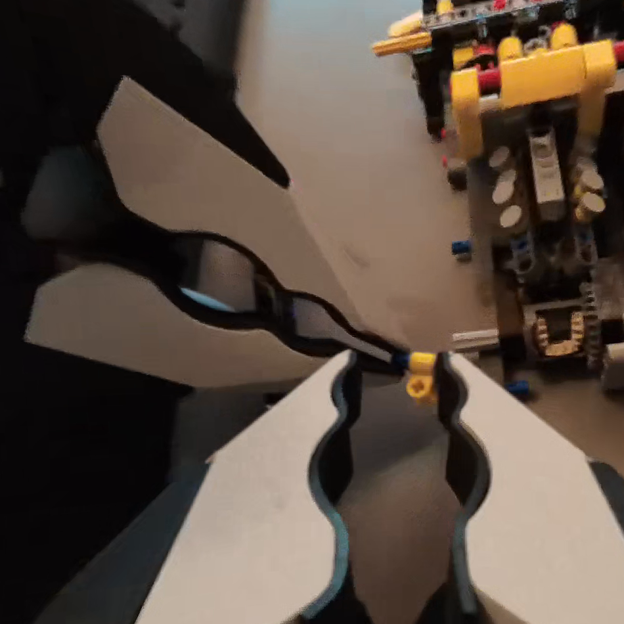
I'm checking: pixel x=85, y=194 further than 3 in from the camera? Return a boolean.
True
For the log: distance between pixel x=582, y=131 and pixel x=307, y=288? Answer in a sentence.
The distance from pixel x=582, y=131 to pixel x=307, y=288 is 4.2 in.
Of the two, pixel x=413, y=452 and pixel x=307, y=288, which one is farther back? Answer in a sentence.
In this photo, of pixel x=413, y=452 and pixel x=307, y=288, the more distant one is pixel x=413, y=452.
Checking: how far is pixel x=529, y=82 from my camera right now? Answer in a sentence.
Pixel x=529, y=82 is at a depth of 6.5 in.
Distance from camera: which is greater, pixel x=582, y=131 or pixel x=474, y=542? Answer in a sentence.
Of pixel x=582, y=131 and pixel x=474, y=542, the one sitting further away is pixel x=582, y=131.
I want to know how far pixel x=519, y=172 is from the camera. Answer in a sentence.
In this image, the depth of pixel x=519, y=172 is roughly 7.2 in.
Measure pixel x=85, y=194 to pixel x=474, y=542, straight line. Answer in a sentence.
Measured in 3D, the distance from pixel x=85, y=194 to pixel x=474, y=542 is 5.1 in.
